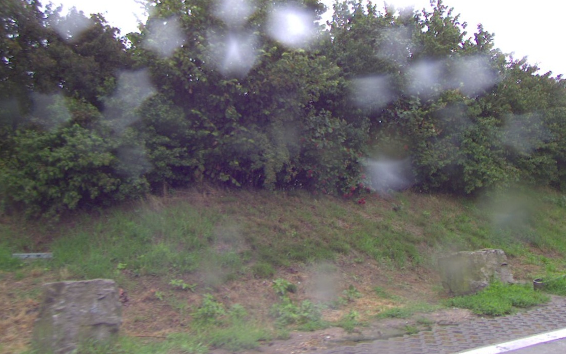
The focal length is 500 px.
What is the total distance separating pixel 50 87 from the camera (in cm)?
814

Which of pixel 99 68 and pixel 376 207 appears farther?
pixel 376 207

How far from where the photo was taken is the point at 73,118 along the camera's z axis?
25.6 ft

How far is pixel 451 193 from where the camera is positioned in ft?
41.7

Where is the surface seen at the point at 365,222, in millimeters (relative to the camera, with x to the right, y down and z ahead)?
(1573, 834, 9892)

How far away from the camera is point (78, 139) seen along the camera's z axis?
23.4ft

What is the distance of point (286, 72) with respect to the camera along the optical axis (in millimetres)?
9176

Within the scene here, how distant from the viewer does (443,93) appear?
38.1ft

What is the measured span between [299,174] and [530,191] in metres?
7.15

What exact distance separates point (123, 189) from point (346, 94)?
5028mm

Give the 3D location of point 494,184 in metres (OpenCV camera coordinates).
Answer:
(4.92, 0.16, 12.22)

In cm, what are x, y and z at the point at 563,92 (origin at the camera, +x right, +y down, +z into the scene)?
(813, -237, 1529)

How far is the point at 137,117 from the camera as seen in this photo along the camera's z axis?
8.48 metres

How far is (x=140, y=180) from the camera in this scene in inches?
315

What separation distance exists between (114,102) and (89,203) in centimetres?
175

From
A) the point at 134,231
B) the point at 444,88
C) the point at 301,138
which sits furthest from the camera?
the point at 444,88

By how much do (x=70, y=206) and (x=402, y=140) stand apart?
7482 millimetres

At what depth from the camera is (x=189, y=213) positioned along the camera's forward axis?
8.24 metres

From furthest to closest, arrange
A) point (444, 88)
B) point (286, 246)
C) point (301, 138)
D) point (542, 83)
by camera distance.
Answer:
1. point (542, 83)
2. point (444, 88)
3. point (301, 138)
4. point (286, 246)

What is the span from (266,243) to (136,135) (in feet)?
9.04

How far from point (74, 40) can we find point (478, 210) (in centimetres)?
937

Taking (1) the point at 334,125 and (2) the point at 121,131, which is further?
(1) the point at 334,125

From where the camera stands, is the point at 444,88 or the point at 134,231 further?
the point at 444,88
